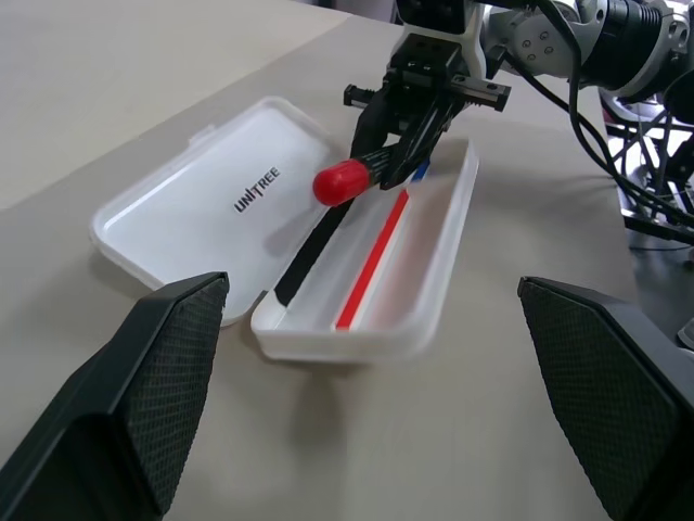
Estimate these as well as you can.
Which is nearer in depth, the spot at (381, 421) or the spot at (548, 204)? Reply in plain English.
Of the spot at (381, 421) and the spot at (548, 204), nearest the camera position is the spot at (381, 421).
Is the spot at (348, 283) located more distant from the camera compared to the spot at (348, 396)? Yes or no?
Yes.
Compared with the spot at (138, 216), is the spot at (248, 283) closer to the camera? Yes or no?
No.
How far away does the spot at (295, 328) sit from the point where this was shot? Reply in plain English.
The distance between the lens and the spot at (295, 328) is 0.205 meters.
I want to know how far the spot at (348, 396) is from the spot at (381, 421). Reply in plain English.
distance from the spot at (348, 396) to the spot at (381, 421) is roughly 0.019 meters
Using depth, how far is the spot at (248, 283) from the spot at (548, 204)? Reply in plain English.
As the crow flies, the spot at (248, 283) to the spot at (548, 204) is 0.264 meters.
